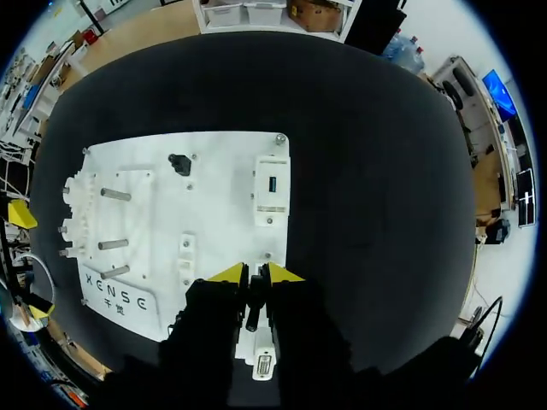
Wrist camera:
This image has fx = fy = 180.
Q: So how far away from us is the board at (x=214, y=213) in this picture, in cm?
A: 15.9
Q: The spot at pixel (x=373, y=236) is how far from the camera, in cm?
A: 17.2
Q: Give a pixel on a white socket block, and its distance along the optical axis in cm.
A: (x=274, y=184), 14.1 centimetres
